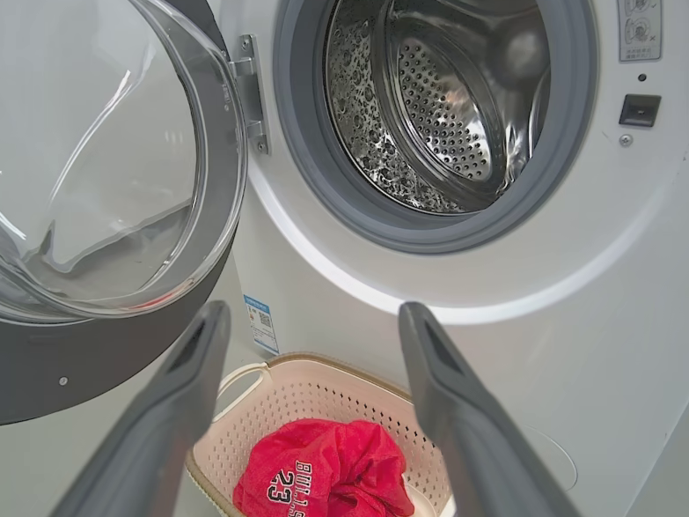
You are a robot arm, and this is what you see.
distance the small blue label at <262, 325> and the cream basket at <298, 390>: About 6.8 inches
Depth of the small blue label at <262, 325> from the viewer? About 27.8 inches
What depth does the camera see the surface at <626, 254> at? About 13.8 inches
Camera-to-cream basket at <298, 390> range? About 22.2 inches
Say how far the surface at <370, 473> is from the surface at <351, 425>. About 2.2 inches
